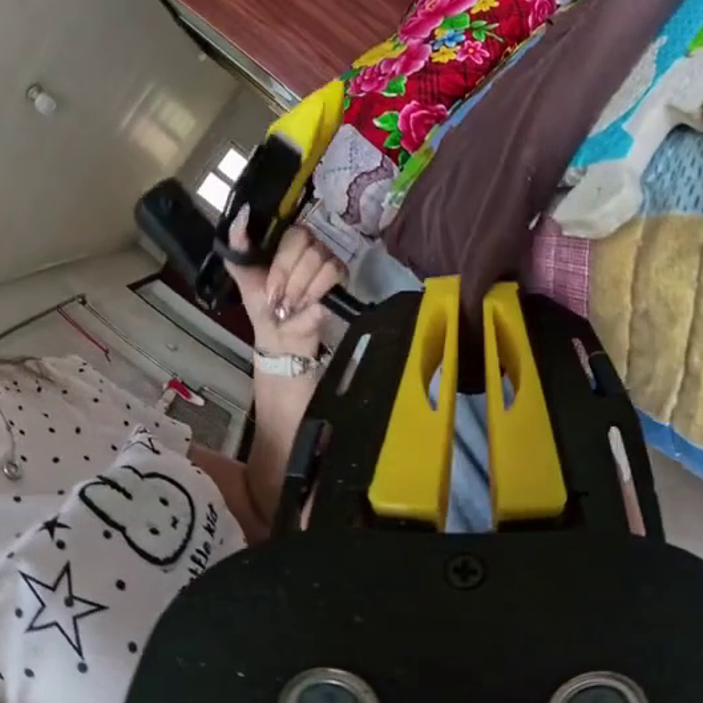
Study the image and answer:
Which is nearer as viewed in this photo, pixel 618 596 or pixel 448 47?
pixel 618 596

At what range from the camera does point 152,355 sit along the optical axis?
4388 mm

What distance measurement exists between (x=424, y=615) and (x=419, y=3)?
65.77 inches

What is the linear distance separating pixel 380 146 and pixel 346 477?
96.9 centimetres

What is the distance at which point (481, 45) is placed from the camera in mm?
772

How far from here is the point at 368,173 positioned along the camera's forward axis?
35.07 inches

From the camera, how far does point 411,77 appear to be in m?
0.856

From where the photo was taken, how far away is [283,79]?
1.655m

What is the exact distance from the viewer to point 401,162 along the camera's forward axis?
89.3 centimetres

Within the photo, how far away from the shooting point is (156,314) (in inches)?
190.50

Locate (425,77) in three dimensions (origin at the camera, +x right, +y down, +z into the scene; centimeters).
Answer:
(16.0, -73.5, 83.2)

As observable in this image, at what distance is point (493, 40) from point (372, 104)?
40.0 cm

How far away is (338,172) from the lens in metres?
0.919

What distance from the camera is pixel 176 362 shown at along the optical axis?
455.4 cm

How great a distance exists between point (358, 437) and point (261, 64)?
7.193 feet

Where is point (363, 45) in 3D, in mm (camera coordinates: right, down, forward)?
(-45, -1567, 1573)

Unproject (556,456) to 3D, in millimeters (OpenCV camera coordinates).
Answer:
(38, 22, 64)

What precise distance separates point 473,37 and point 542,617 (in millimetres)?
1210

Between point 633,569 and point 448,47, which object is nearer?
point 633,569
